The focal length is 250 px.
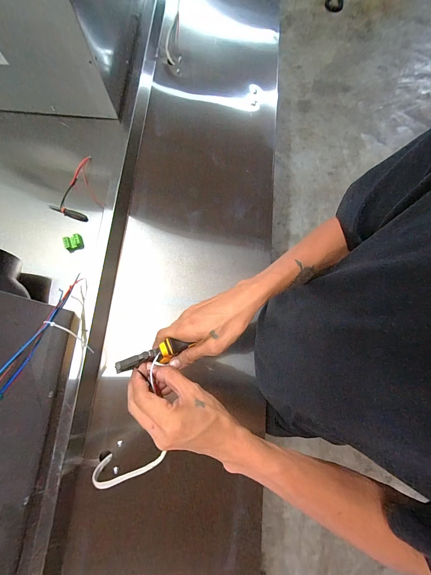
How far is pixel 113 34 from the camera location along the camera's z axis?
2.234ft

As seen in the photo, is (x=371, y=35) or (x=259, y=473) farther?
(x=371, y=35)

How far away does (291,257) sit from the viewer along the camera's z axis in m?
0.372

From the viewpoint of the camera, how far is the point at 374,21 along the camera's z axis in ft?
6.157

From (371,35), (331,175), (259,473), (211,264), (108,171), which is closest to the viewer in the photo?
(259,473)

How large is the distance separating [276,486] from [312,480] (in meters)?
0.041

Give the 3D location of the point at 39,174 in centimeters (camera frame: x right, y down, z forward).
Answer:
(-47.8, -30.8, 69.1)

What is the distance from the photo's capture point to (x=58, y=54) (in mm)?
414

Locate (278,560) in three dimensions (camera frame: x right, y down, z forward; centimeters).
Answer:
(28.0, 121.4, 113.0)

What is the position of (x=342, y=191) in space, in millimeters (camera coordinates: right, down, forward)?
(796, -602, 1593)

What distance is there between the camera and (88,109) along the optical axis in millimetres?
505

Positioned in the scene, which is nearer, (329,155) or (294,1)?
(329,155)

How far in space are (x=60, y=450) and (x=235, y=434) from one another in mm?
267

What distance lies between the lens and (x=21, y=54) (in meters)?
0.418

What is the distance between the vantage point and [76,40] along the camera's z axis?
391mm

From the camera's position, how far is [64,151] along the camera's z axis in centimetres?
62.7

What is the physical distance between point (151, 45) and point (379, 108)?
1.647m

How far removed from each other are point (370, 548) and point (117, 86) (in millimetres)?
1225

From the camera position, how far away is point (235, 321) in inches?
12.77

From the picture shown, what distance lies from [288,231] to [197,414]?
1378 millimetres

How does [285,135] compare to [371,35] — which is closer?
[285,135]

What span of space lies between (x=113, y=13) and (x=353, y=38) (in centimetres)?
211.7

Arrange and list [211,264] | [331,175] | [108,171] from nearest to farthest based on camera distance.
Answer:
[211,264], [108,171], [331,175]
